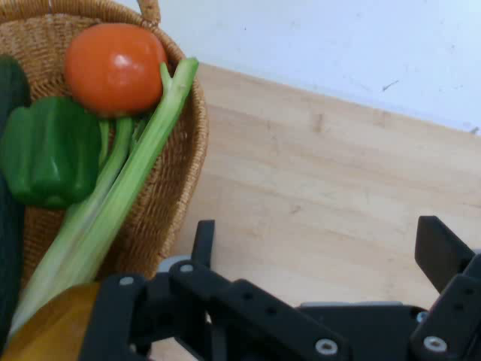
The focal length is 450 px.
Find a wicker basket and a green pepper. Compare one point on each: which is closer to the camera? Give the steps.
Wicker basket: at (37, 28), depth ≈ 39.8 cm
Green pepper: at (50, 141), depth ≈ 35.0 cm
Depths: 35.0 < 39.8
Answer: green pepper
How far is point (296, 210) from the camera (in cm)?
42.7
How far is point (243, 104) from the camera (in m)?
0.458
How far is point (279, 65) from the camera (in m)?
0.476
